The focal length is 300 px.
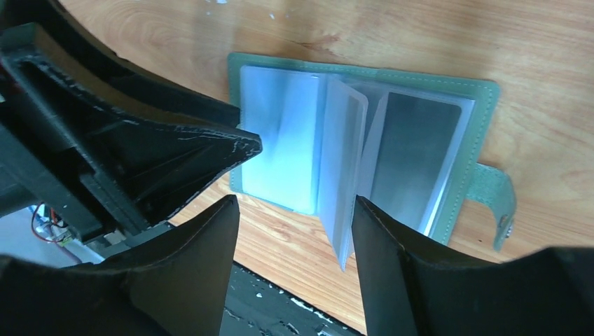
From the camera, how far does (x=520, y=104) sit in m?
0.141

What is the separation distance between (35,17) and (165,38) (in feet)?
0.339

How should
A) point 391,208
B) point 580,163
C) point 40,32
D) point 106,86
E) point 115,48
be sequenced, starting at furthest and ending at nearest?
point 115,48 → point 391,208 → point 580,163 → point 106,86 → point 40,32

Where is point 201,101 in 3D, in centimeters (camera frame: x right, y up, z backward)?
(-5.7, 4.0, -18.6)

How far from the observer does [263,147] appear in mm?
208

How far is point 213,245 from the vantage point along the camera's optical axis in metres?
0.105

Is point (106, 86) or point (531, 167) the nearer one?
point (106, 86)

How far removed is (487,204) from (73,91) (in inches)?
7.72

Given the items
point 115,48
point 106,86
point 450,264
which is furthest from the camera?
point 115,48

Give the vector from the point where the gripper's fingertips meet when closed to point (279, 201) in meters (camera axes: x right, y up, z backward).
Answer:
(-0.004, -0.007, -0.071)

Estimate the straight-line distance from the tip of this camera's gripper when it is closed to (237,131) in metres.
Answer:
0.051

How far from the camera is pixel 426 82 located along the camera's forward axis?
15.3 centimetres

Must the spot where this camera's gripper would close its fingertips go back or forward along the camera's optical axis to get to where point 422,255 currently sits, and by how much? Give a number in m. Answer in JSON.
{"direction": "back", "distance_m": 0.075}

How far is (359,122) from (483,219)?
8.9 cm

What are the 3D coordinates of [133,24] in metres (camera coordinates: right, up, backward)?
(-0.124, 0.110, -0.230)

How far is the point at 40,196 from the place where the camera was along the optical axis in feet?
0.387

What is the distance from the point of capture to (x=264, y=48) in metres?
0.189

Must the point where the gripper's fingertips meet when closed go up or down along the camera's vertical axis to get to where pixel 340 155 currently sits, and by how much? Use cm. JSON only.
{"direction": "up", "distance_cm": 2.4}

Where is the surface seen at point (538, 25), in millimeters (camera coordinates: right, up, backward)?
(105, 61, -128)

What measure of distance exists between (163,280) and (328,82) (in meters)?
0.139

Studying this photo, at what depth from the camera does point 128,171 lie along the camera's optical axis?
143 millimetres

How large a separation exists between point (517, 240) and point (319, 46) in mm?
155

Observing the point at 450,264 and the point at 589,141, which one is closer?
the point at 450,264

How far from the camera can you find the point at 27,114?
4.12 inches

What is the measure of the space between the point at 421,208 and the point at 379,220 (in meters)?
0.083

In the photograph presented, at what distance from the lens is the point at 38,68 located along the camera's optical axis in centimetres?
9.4

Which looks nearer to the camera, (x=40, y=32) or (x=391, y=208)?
(x=40, y=32)
